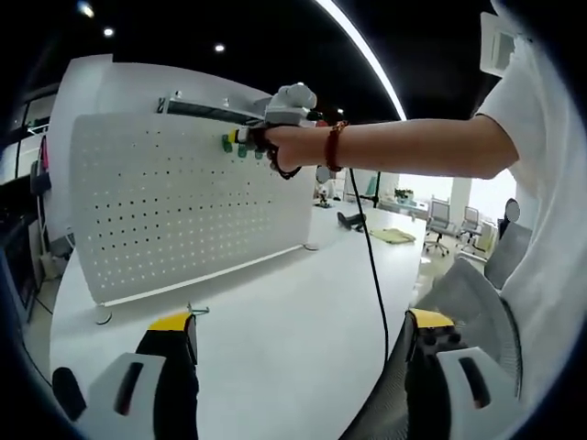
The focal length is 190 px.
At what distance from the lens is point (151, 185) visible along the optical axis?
0.285 metres

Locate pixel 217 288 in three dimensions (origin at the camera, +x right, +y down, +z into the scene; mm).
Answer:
(-185, 148, 405)

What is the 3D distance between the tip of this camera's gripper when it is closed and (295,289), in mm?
341

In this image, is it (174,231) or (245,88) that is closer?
(174,231)

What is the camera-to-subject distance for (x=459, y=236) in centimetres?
394.8

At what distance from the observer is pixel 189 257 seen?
386 mm

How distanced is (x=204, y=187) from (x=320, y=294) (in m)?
0.357

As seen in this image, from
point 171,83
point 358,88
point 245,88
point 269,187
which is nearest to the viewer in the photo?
point 269,187

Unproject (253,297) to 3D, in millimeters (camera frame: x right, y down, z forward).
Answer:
(-97, 160, 397)

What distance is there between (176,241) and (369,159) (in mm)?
387

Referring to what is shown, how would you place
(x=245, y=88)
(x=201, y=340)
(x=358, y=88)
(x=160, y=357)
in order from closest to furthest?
(x=160, y=357)
(x=201, y=340)
(x=245, y=88)
(x=358, y=88)

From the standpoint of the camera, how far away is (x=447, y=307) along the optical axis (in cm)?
25.8

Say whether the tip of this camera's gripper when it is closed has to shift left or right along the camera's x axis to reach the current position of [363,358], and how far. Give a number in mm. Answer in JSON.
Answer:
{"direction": "right", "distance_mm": 111}

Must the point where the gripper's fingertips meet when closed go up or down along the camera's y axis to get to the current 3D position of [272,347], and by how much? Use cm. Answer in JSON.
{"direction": "down", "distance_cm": 15.0}

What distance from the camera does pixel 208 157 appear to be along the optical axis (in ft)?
1.200

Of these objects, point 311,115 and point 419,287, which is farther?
point 419,287

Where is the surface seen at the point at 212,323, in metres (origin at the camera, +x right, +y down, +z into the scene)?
(-0.156, 0.180, 0.297)

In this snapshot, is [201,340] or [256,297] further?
[256,297]

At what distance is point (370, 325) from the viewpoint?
0.333m

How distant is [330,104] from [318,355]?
15.703 ft

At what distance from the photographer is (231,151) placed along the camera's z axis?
40.5 centimetres

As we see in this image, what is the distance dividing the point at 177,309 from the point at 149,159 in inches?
11.60

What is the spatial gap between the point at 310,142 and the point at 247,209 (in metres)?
0.301

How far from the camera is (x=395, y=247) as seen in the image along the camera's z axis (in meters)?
0.811

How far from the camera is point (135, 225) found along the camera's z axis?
273mm

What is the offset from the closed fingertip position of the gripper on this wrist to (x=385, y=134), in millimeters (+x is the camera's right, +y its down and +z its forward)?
(102, -153, 63)

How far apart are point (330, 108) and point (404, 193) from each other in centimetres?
266.4
